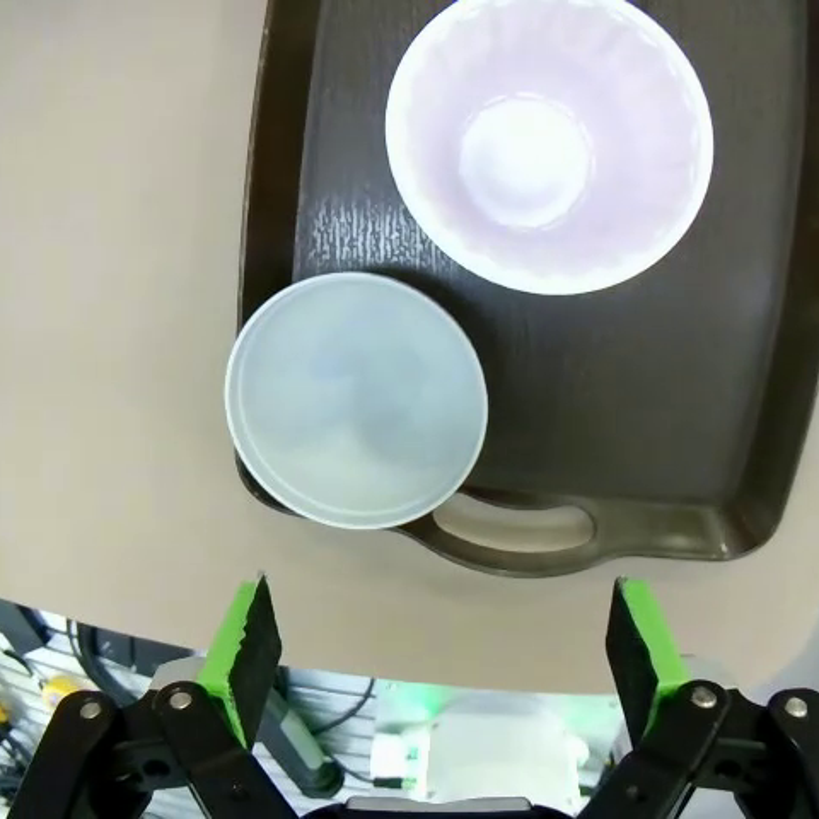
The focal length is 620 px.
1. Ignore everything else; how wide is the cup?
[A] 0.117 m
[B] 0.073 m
[A] 0.117 m
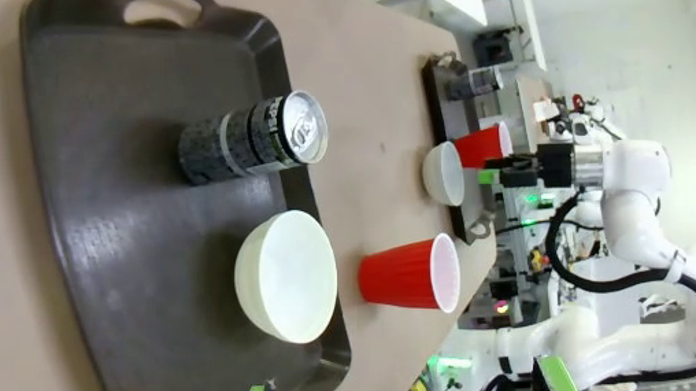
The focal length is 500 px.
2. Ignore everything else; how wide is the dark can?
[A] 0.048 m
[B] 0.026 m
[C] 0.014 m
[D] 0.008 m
[A] 0.048 m
